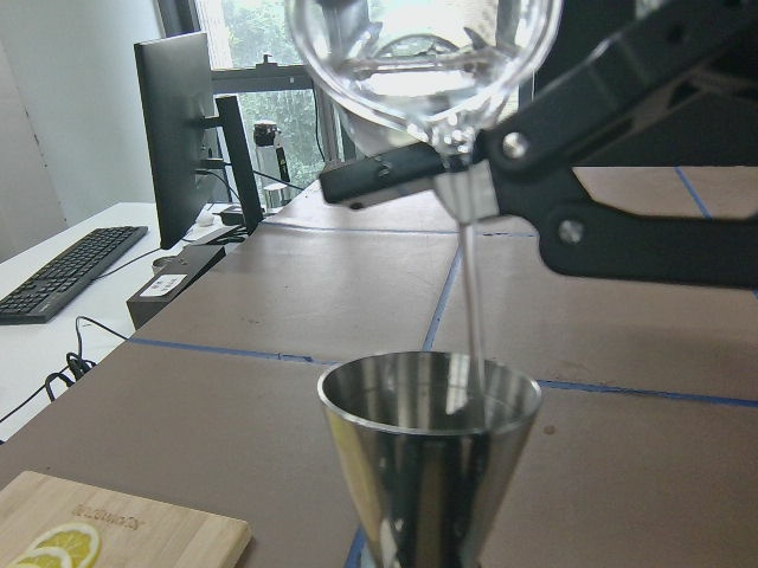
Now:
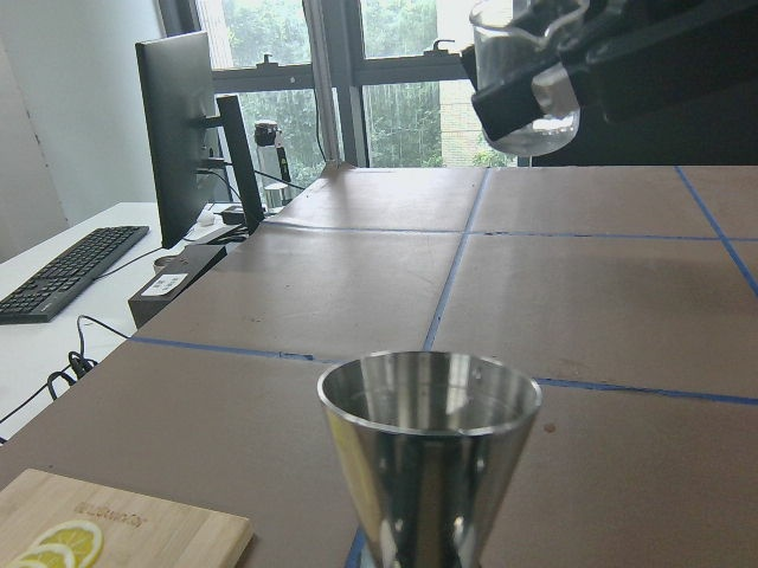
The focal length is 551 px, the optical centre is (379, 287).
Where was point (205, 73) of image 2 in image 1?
[204, 74]
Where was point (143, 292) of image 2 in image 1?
[142, 293]
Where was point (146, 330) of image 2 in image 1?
[144, 331]
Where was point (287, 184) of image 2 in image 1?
[286, 184]
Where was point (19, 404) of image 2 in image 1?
[17, 405]
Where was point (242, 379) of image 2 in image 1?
[240, 380]
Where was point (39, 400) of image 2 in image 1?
[37, 401]
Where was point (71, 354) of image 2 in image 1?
[69, 355]
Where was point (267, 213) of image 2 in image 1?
[266, 214]
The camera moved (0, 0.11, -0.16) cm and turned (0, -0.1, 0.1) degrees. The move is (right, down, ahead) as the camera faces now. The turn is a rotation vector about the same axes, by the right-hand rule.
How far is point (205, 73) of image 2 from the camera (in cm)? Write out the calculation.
Same point in image 1: (204, 74)
Lens distortion: small
Corrected for the turn = (204, 74) rotated by (0, 0.1, -0.1) degrees = (205, 74)
Disparity in y = 74 - 73 = 1 px, too small to triangulate
Depth ≈ 111.7 cm
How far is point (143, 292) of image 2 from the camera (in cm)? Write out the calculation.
Same point in image 1: (142, 293)
Lens distortion: small
Corrected for the turn = (142, 293) rotated by (0, 0.1, -0.1) degrees = (143, 293)
Disparity in y = 293 - 292 = 1 px, too small to triangulate
Depth ≈ 93.6 cm
